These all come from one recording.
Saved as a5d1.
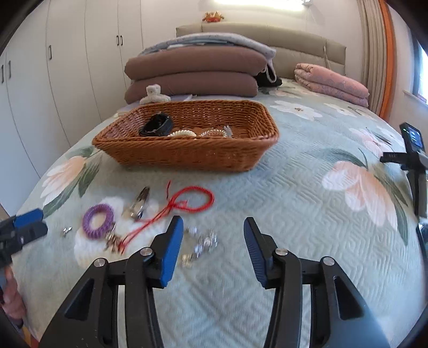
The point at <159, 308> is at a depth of 0.104m.
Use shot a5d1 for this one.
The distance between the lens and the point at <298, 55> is 1.163m.
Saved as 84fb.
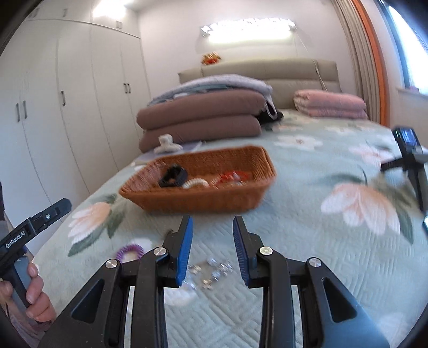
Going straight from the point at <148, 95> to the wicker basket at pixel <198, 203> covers 2.167m.
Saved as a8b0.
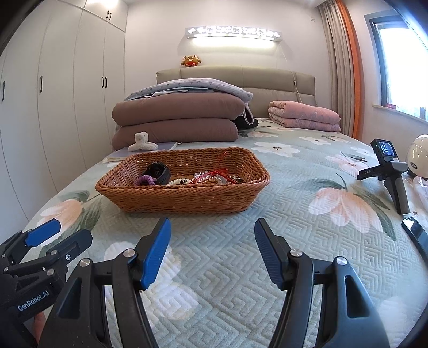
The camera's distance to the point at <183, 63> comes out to 1.560m.
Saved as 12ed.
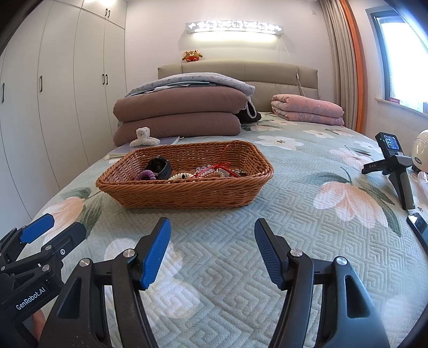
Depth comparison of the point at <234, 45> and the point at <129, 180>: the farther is the point at <234, 45>.
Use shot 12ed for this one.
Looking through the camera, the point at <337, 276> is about 0.048m away.
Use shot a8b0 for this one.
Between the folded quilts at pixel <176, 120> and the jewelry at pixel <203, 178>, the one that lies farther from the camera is the folded quilts.
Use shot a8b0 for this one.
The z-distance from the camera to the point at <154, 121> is 0.688m.
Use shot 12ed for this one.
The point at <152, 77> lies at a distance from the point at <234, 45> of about 1.071m.
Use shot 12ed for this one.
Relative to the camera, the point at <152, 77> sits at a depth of 1.662m.
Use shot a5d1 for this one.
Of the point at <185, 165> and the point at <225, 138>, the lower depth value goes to the point at <225, 138>.
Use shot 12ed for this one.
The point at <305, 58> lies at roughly 1.452m from the camera.
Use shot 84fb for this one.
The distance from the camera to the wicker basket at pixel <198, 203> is 0.266m.
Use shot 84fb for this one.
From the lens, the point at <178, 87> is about 0.805m away.
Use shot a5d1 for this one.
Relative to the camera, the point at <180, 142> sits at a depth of 0.184m.
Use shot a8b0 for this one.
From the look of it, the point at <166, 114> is 0.671m from the camera.
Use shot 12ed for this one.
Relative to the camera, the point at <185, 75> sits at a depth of 0.739m.
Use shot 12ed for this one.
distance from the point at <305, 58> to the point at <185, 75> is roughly 1.820m
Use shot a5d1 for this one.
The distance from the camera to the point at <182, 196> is 0.205m.
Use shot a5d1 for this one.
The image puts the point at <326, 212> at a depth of 0.171m.
